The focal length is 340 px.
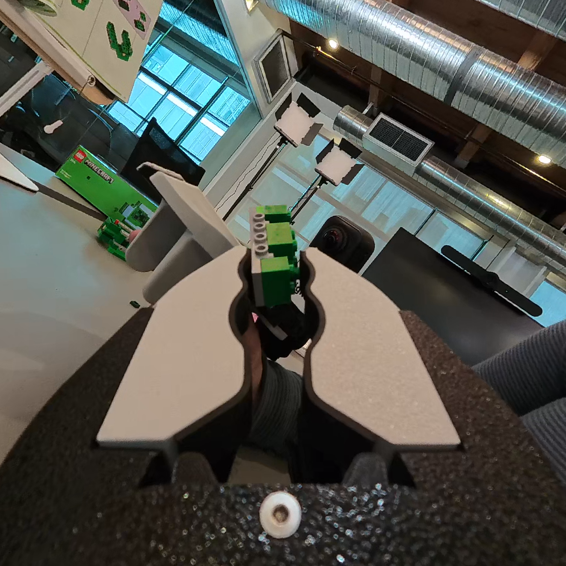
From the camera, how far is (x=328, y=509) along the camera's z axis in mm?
51

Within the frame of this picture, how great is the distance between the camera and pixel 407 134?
374.0cm

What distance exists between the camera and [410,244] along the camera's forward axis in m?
3.135

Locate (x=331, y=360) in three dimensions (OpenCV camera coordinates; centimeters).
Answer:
(1.1, 1.8, 8.0)

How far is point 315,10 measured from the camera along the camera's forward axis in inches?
110.54

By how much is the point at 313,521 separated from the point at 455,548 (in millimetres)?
19

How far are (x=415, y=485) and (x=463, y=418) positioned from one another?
18 millimetres

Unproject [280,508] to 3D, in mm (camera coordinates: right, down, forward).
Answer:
(0, 34, 53)

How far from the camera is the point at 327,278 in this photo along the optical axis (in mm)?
108

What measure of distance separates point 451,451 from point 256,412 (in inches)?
8.61

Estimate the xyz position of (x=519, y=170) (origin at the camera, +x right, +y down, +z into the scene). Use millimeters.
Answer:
(2507, -1210, 3676)

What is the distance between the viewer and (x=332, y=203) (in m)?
4.774

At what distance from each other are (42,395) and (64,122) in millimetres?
4151

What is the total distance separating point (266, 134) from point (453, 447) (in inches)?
202.41

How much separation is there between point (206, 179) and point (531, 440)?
5.002m

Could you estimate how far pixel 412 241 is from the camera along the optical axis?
313.8cm

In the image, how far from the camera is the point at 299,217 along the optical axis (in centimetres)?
483.4

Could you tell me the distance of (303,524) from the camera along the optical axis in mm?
50
